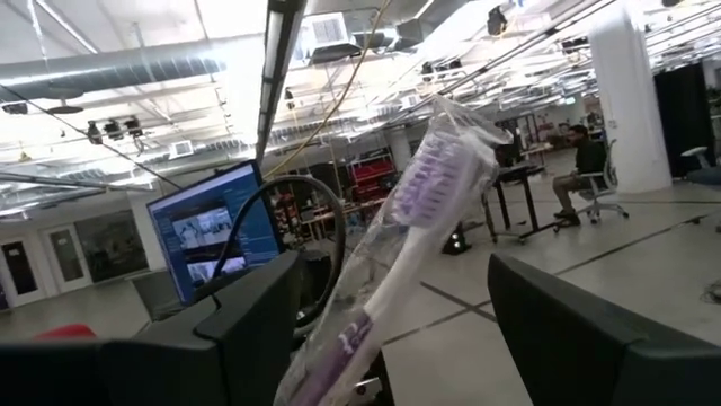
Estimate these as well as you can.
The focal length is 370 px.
1. Please report the distance between the lens and the surface at (498,93).
It's roughly 5.41 meters from the lens.
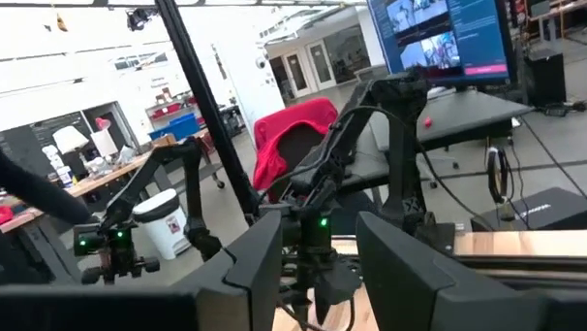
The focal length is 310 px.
2. Please report the distance between the lens and the surface at (555,10).
It's roughly 4.63 meters from the lens.
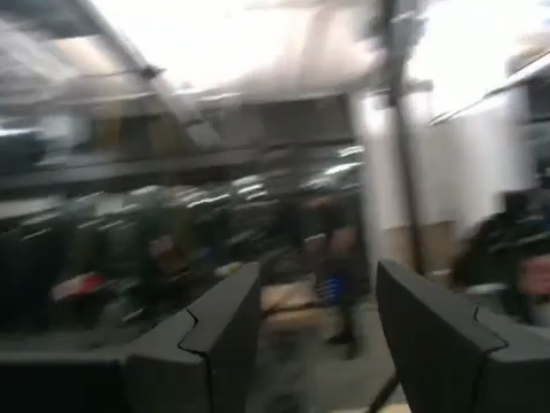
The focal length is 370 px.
3. Please report the distance between the lens and the surface at (109,356).
It's roughly 0.04 meters from the lens.
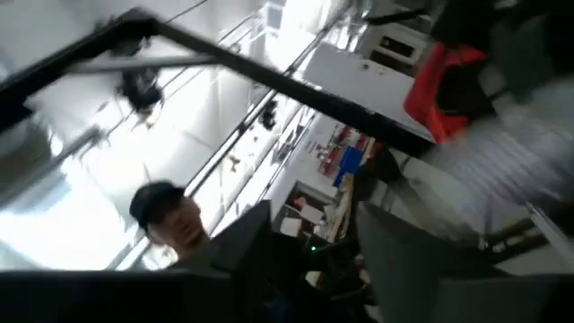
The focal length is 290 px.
4. Please report the distance between the lens and the surface at (70,53).
It's roughly 0.62 meters from the lens.
